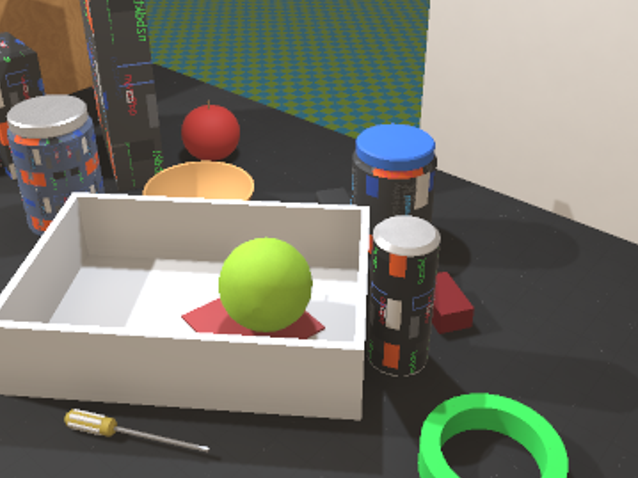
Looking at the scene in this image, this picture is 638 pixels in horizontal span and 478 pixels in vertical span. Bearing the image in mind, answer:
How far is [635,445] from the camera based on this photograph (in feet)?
1.908

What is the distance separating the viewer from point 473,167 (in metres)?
1.990

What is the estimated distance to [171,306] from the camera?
70.6 centimetres

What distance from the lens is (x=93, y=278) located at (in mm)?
741

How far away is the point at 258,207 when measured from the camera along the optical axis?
721mm

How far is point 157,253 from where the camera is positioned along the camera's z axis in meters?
0.765

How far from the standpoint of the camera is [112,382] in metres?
0.599

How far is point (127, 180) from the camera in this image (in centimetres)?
87.8

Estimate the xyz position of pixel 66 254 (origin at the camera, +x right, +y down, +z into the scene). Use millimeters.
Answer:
(-246, 14, 716)

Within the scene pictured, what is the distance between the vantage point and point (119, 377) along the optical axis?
59.5cm

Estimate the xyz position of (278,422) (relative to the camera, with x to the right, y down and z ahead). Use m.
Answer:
(-0.032, 0.144, 0.597)
